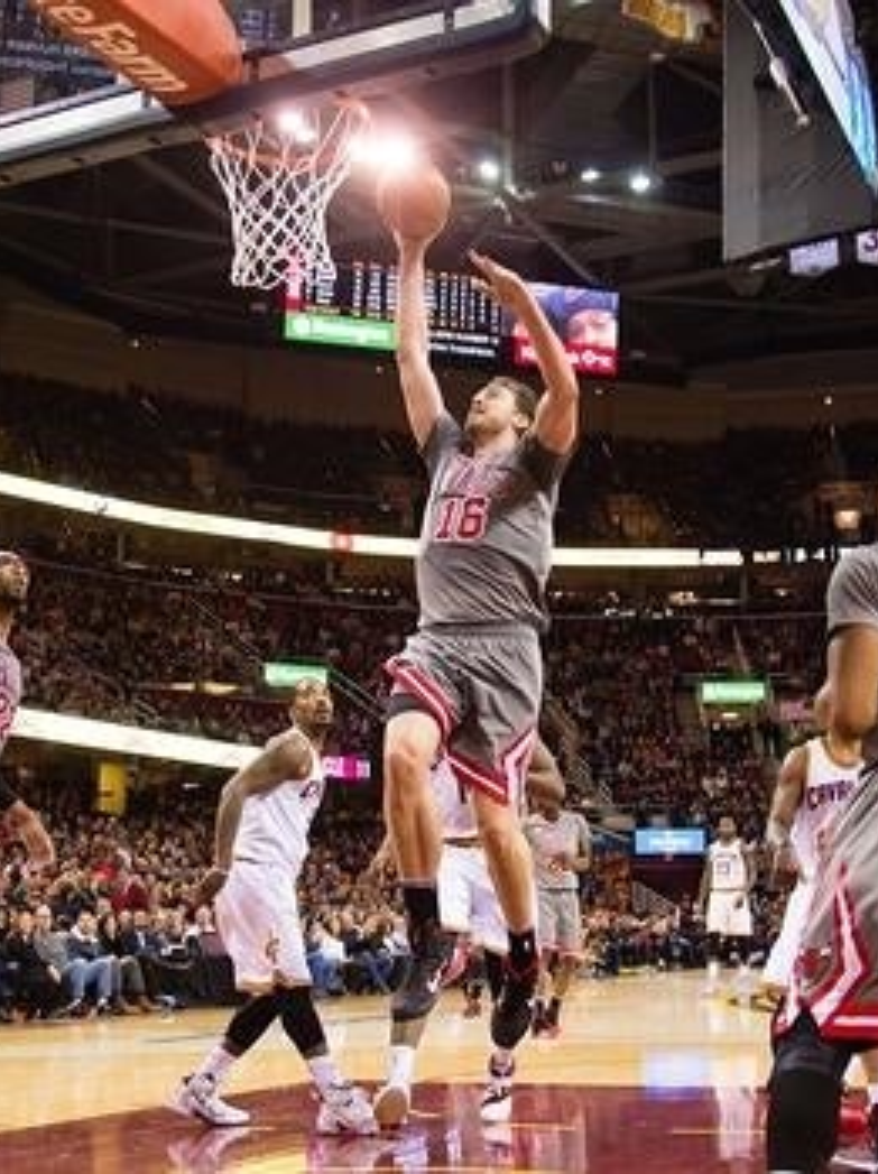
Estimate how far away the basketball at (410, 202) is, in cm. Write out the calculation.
Edges: (418, 163), (418, 242)
Physical span ≈ 24.7 cm
Apparent span = 242 − 163 = 79 px
Focal length ≈ 1730 px
Distance from the camera = focal length × physical span / apparent span = 1730 × 24.7 / 79 = 540.9 cm
